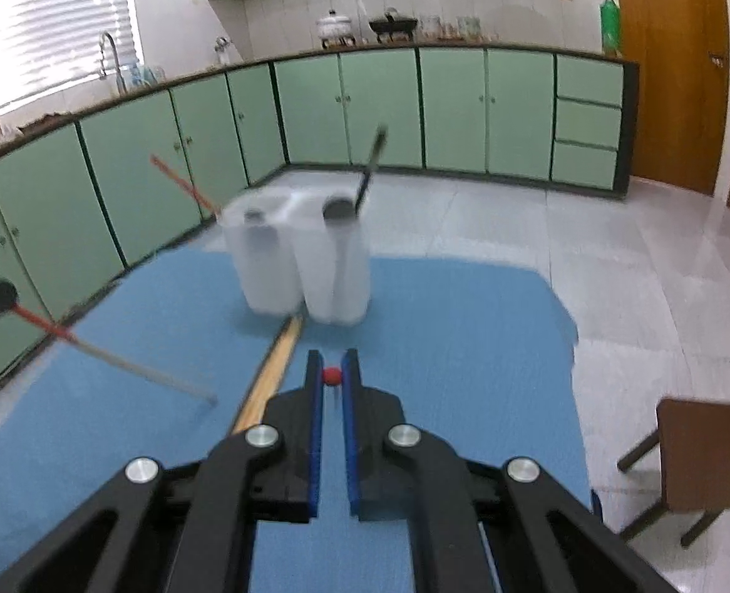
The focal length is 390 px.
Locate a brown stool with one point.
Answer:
(702, 451)

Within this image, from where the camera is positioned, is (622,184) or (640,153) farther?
(640,153)

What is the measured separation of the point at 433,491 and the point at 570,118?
6.937ft

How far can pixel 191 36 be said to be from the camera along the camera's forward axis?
1.953 meters

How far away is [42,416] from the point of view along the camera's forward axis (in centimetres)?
29.7

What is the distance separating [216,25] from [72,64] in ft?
3.942

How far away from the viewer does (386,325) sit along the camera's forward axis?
40.3cm

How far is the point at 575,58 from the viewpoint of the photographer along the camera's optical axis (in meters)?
1.429

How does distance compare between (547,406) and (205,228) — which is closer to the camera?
(547,406)

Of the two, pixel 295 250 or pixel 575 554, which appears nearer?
pixel 575 554

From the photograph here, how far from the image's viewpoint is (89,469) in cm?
25.7

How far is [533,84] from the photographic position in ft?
5.270

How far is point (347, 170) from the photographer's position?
2338 millimetres

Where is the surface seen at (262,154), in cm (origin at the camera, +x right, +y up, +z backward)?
(-62.1, 87.1, -219.0)

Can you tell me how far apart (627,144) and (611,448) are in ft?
5.288

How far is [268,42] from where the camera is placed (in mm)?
2432

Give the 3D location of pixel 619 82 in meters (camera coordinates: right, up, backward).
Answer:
(1.316, 1.024, -1.394)

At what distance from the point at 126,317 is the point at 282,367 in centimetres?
24.9
